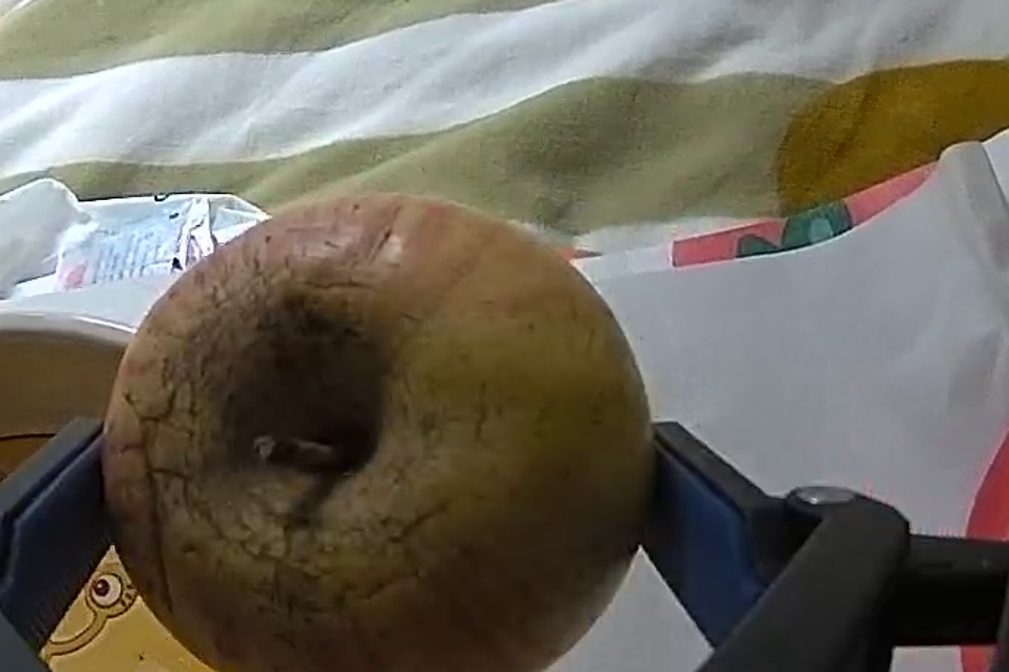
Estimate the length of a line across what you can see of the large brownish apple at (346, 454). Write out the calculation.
Real span ~ 6.2 cm
Opposite edges: (105, 419), (649, 500)
Span in the image = sqrt((649 - 105)**2 + (500 - 419)**2) = 550 px
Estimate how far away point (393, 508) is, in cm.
10.7
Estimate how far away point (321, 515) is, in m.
0.11
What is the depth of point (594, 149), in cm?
48.5
